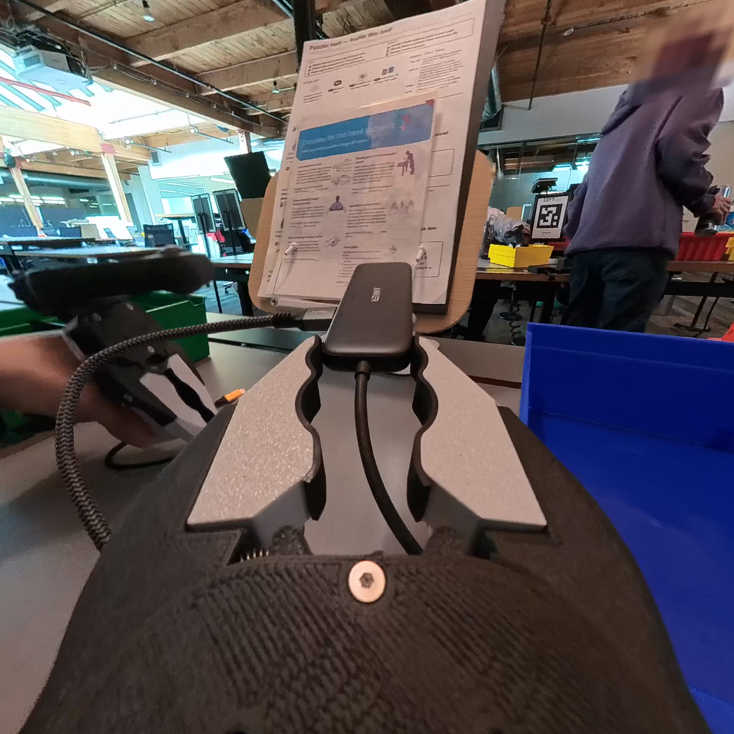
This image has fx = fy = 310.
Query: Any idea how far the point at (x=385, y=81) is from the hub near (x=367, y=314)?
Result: roughly 48.4 cm
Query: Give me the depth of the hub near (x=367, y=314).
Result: roughly 15.1 cm
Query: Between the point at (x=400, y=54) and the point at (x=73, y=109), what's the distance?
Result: roughly 710.5 cm
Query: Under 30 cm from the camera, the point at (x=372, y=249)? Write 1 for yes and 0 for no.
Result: 0
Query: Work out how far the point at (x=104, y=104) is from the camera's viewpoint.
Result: roughly 486.0 cm
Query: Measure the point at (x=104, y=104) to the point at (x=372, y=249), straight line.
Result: roughly 726.5 cm
